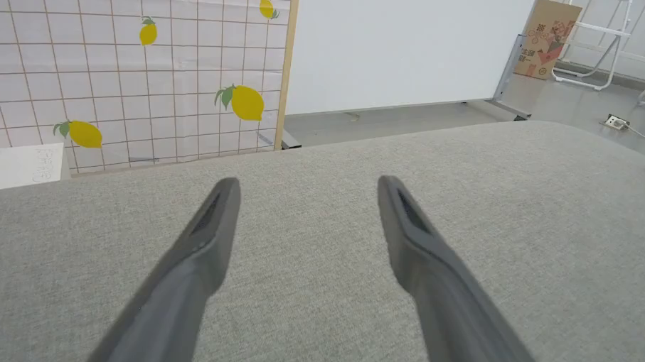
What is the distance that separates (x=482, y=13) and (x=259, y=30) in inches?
37.60

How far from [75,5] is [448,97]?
1.307m

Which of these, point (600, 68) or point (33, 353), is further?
point (600, 68)

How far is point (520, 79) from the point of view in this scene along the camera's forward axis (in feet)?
7.623

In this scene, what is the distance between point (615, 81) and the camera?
2.693 m

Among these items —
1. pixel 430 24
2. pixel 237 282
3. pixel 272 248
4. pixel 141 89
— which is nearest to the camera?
pixel 237 282

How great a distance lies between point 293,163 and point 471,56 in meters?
1.319

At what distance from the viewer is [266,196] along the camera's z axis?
0.821ft

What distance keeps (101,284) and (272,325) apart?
8.7 centimetres

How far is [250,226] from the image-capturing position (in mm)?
220

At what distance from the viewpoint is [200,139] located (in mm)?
787

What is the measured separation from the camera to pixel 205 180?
262 millimetres

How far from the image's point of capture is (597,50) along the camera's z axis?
264.4 centimetres

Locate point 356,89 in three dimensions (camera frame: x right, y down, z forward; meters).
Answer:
(0.112, -0.307, 1.167)

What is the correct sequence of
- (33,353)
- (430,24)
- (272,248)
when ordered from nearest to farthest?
(33,353) → (272,248) → (430,24)

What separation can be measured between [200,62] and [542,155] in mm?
611

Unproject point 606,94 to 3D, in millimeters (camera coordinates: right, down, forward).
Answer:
(1881, -580, 2383)

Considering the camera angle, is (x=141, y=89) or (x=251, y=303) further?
(x=141, y=89)

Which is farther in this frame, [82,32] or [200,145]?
[200,145]

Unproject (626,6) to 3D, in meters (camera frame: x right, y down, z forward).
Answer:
(2.138, -1.225, 2.462)

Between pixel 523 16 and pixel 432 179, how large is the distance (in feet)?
4.799

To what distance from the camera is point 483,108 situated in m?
1.651

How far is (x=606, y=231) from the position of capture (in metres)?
0.287
